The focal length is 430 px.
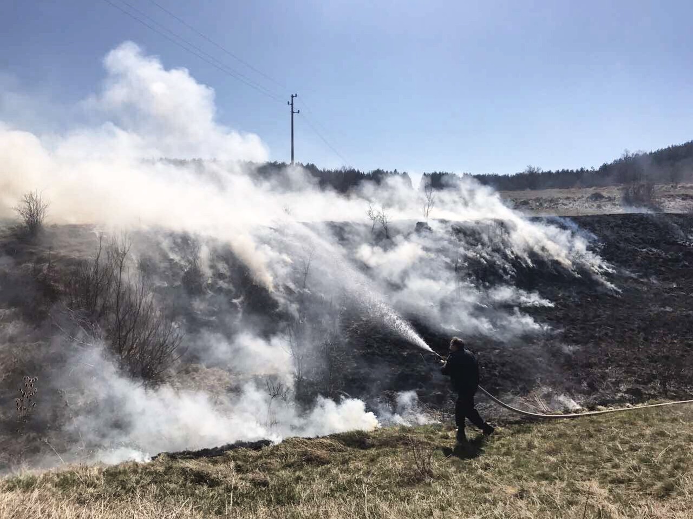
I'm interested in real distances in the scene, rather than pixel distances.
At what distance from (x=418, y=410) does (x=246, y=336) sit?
20.5ft

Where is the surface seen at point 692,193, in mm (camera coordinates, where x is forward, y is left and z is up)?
(47781, -38279, 7344)

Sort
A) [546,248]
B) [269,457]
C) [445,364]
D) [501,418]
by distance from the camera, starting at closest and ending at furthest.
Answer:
[269,457] < [445,364] < [501,418] < [546,248]

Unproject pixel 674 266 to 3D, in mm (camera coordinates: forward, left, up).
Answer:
(25094, -19096, -425)

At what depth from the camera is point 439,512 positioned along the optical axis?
4.35 meters

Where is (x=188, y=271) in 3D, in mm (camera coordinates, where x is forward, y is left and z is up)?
(16750, 6126, -473)

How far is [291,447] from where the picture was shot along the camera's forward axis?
23.2ft

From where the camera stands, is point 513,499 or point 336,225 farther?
point 336,225

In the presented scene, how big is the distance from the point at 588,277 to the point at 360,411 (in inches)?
695

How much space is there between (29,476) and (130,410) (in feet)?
13.6

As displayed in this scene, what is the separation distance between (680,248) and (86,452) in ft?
107

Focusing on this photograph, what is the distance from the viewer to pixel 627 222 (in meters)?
30.9

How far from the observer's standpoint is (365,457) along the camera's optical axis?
6789 millimetres

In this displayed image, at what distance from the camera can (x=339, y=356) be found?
13.7m

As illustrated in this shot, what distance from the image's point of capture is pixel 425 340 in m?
15.2

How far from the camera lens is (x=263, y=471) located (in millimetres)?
6199

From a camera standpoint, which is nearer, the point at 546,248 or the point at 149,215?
the point at 149,215

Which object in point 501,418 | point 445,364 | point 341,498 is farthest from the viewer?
point 501,418

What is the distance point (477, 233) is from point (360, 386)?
18.0 meters

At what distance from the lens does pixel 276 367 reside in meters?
12.6

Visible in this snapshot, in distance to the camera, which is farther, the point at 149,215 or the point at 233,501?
the point at 149,215

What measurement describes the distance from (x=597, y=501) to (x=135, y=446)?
807 cm

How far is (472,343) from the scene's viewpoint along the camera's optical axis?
591 inches
